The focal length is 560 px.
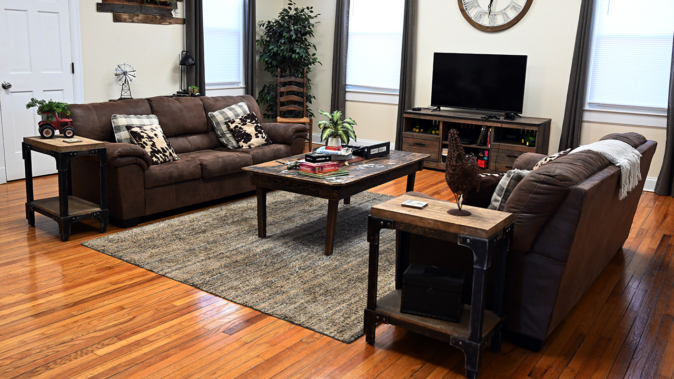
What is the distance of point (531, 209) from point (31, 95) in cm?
525

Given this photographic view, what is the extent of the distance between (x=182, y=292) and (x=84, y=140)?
164cm

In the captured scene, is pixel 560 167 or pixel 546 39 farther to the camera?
pixel 546 39

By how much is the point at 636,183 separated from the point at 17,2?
5.62m

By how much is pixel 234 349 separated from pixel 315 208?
2.47m

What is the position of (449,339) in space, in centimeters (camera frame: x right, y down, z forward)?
(49, 65, 244)

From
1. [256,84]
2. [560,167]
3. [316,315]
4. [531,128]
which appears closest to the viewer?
[560,167]

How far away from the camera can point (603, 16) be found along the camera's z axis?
6023mm

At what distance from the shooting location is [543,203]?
2.46 meters

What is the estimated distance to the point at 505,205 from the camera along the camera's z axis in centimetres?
259

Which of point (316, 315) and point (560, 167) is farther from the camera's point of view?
point (316, 315)

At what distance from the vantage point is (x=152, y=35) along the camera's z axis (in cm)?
662

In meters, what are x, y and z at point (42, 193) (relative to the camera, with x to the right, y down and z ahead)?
(-2.74, 0.04, 5.24)

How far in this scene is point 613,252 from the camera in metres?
3.80

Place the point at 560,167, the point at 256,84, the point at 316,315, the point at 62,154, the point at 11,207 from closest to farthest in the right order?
the point at 560,167, the point at 316,315, the point at 62,154, the point at 11,207, the point at 256,84

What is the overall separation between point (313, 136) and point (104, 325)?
5840 mm

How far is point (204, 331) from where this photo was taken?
2.82 m

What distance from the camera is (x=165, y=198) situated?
14.9ft

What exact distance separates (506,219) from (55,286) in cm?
257

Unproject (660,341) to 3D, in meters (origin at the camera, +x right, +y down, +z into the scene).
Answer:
(1.62, 0.76, 2.82)

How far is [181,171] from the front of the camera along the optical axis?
4.59 m

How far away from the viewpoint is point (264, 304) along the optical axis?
3.12 metres

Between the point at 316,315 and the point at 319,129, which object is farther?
the point at 319,129
